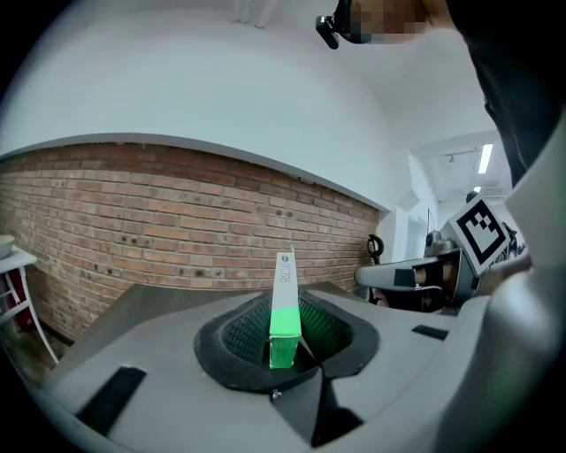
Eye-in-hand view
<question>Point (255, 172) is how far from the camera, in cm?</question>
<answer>Approximately 68.2 centimeters.</answer>
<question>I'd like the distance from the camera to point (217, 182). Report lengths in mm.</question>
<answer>Roughly 599 millimeters.</answer>
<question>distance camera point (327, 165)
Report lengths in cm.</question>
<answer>Looks like 72.8 centimeters.</answer>
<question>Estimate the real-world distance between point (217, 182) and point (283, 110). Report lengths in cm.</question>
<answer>Somewhere around 52.6 centimeters.</answer>
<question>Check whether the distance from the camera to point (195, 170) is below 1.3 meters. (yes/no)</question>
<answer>yes</answer>
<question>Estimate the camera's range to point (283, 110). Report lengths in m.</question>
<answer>The camera is 0.590 meters from point (283, 110).</answer>
